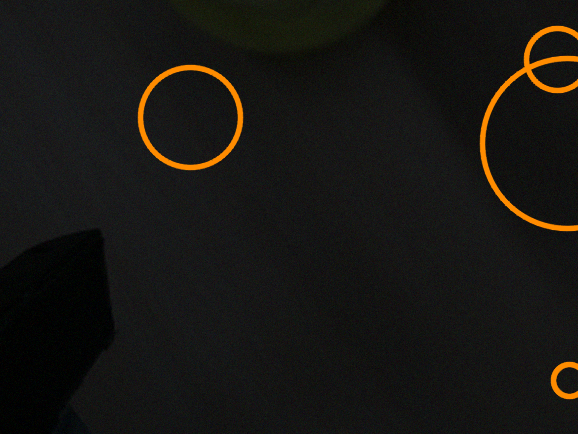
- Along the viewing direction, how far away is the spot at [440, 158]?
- About 18.9 centimetres.
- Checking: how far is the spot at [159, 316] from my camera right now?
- 19.5 centimetres.
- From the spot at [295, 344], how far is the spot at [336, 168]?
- About 7.0 centimetres apart.
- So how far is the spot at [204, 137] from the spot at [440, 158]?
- The distance is about 9.1 centimetres.
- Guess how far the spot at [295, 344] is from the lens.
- That's 19.2 centimetres.
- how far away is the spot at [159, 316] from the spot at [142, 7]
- 12.1 centimetres
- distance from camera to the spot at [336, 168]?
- Around 19.1 centimetres.
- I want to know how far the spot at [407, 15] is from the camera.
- 19.0 centimetres, roughly.
